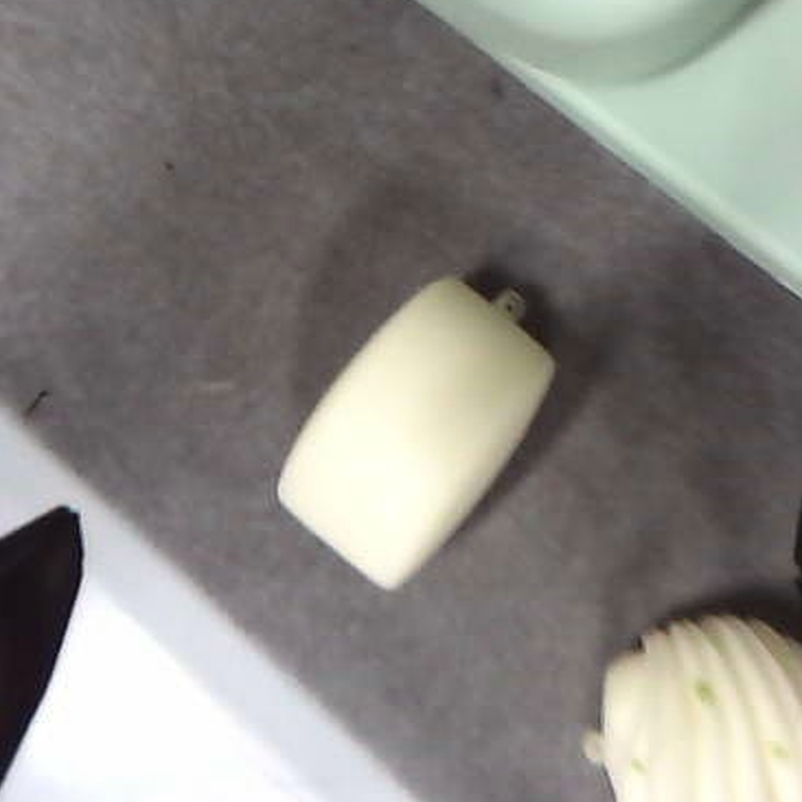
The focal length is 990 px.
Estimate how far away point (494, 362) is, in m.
0.198
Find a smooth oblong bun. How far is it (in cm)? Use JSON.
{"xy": [415, 426], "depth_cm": 19.2}
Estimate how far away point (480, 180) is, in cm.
23.3
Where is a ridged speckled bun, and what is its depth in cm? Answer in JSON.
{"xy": [732, 728], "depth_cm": 18.9}
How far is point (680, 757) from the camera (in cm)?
19.2
